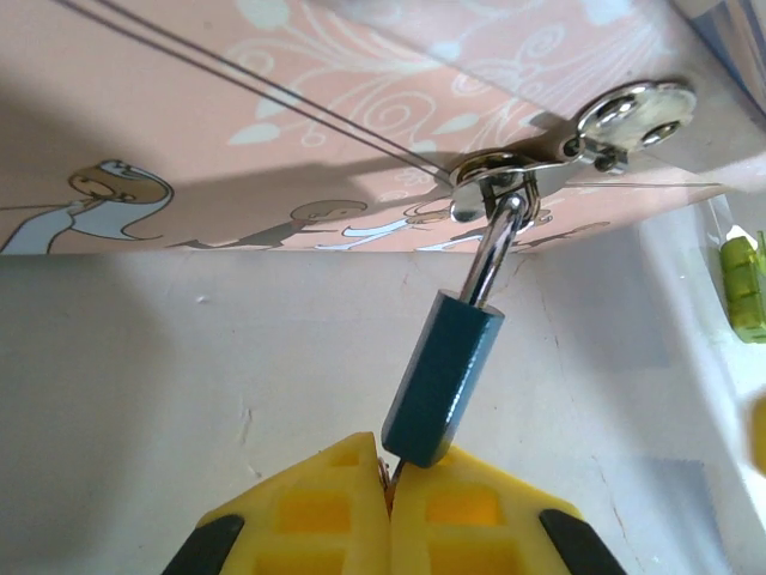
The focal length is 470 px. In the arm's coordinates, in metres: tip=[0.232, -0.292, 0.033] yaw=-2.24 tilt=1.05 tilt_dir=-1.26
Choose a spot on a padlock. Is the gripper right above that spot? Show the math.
Padlock: at (445, 377)
Where the gripper would land: (328, 462)
Offset right in the picture ≈ -0.015 m (measured in the arm's xy plane; from this camera angle, the point appears right of the landing spot)
Offset up in the picture ≈ 0.012 m
Picture right, in the arm's axes = (cos(yaw), sin(yaw)) = (cos(-2.24), sin(-2.24)) = (-0.620, -0.784)
Picture up, in the arm's axes = (-sin(yaw), cos(yaw)) = (0.784, -0.620)
Move = offset right * picture right + offset up * picture up = -0.015 * (-0.620, -0.784) + 0.012 * (0.784, -0.620) = (0.019, 0.004) m
Goal = tip + move = (0.232, -0.292) + (0.019, 0.004) = (0.251, -0.288) m
Length of the move = sqrt(0.019^2 + 0.004^2) = 0.019 m
Lined up (within 0.02 m)? 0.019 < 0.02, so yes
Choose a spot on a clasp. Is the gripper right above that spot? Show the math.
Clasp: at (509, 180)
Where the gripper would land: (328, 462)
Offset right in the picture ≈ -0.009 m (measured in the arm's xy plane; from this camera angle, the point appears right of the landing spot)
Offset up in the picture ≈ 0.042 m
Picture right, in the arm's axes = (cos(yaw), sin(yaw)) = (cos(-2.24), sin(-2.24)) = (-0.620, -0.784)
Picture up, in the arm's axes = (-sin(yaw), cos(yaw)) = (0.784, -0.620)
Move = offset right * picture right + offset up * picture up = -0.009 * (-0.620, -0.784) + 0.042 * (0.784, -0.620) = (0.039, -0.019) m
Goal = tip + move = (0.232, -0.292) + (0.039, -0.019) = (0.271, -0.311) m
Length of the move = sqrt(0.039^2 + (-0.019)^2) = 0.043 m
Lined up (within 0.02 m)? 0.043 >= 0.02, so no
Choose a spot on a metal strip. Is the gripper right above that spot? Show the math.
Metal strip: at (385, 471)
Where the gripper would land: (328, 462)
Offset right in the picture ≈ -0.012 m (measured in the arm's xy plane; from this camera angle, the point appears right of the landing spot)
Offset up in the picture ≈ -0.001 m
Picture right, in the arm's axes = (cos(yaw), sin(yaw)) = (cos(-2.24), sin(-2.24)) = (-0.620, -0.784)
Picture up, in the arm's axes = (-sin(yaw), cos(yaw)) = (0.784, -0.620)
Move = offset right * picture right + offset up * picture up = -0.012 * (-0.620, -0.784) + (-0.001) * (0.784, -0.620) = (0.007, 0.010) m
Goal = tip + move = (0.232, -0.292) + (0.007, 0.010) = (0.239, -0.282) m
Length of the move = sqrt(0.007^2 + 0.010^2) = 0.012 m
Lined up (within 0.02 m)? 0.012 < 0.02, so yes
